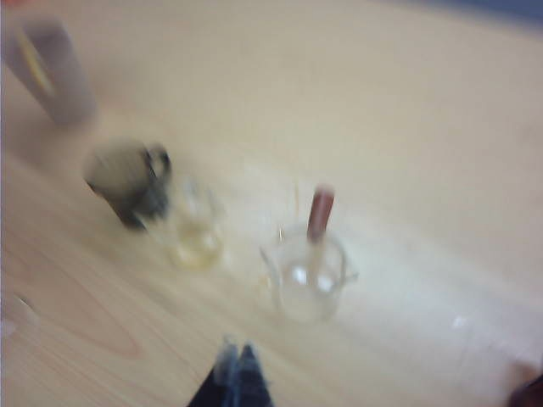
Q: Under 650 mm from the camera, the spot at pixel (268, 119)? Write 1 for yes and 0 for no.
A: 1
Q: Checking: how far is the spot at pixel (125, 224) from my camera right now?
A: about 389 mm
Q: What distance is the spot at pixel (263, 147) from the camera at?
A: about 437 mm
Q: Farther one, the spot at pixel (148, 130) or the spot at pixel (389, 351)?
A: the spot at pixel (148, 130)
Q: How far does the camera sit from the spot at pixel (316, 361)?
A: about 309 mm
